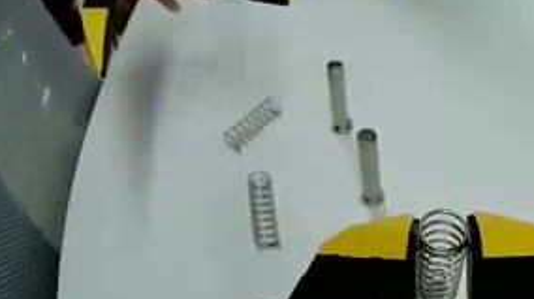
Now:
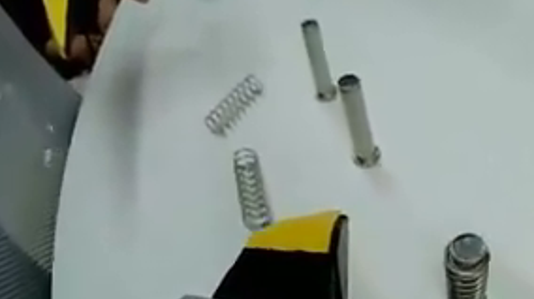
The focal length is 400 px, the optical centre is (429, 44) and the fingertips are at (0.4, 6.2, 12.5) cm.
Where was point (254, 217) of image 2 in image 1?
[265, 238]
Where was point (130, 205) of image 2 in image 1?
[142, 207]
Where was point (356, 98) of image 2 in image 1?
[371, 150]
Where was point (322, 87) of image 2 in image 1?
[338, 120]
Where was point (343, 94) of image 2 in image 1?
[358, 147]
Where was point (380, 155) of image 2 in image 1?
[384, 198]
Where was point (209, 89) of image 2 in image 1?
[229, 104]
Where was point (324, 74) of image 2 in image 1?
[341, 109]
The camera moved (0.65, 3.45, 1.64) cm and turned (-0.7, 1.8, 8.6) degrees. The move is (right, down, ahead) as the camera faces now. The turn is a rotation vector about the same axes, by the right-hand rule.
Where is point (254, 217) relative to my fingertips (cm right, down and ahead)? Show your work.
Match in image 1: (265, 238)
Lens distortion: too large to triangulate
Depth by eye ≈ 18.7 cm
Right of the camera ≈ -9.4 cm
Down from the camera ≈ 9.4 cm
From the fingertips = (right, down, depth) - fingertips = (-9.4, 9.4, 18.7) - (0.4, 6.2, 12.5) = (-9.8, 3.2, 6.2) cm
Between the fingers? no
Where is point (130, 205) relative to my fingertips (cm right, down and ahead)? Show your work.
Match in image 1: (142, 207)
Lens distortion: too large to triangulate
Depth by eye ≈ 18.7 cm
Right of the camera ≈ -19.1 cm
Down from the camera ≈ 10.3 cm
From the fingertips = (right, down, depth) - fingertips = (-19.1, 10.3, 18.7) - (0.4, 6.2, 12.5) = (-19.5, 4.1, 6.2) cm
Between the fingers? no
